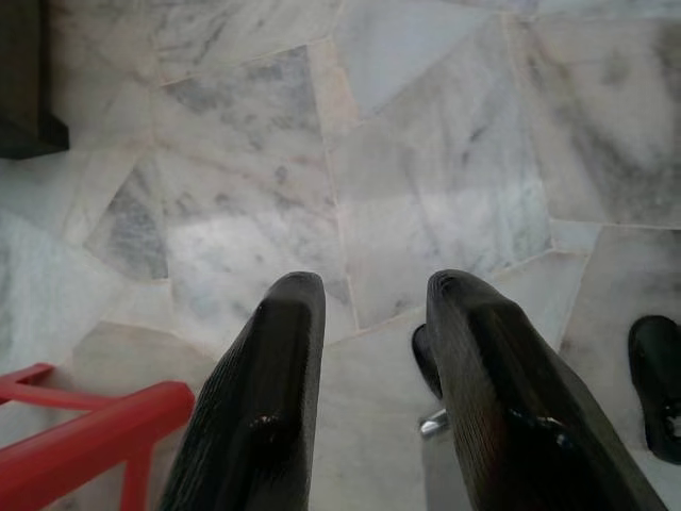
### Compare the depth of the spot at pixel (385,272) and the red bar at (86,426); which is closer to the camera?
the red bar at (86,426)

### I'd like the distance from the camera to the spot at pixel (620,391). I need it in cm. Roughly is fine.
About 62cm.

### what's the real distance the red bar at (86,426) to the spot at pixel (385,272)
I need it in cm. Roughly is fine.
Looks like 46cm.

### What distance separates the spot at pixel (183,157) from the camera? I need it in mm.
Approximately 771mm.

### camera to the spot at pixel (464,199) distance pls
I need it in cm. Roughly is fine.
I'd say 67cm.

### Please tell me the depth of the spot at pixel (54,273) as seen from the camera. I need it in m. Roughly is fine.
Depth: 0.81m.

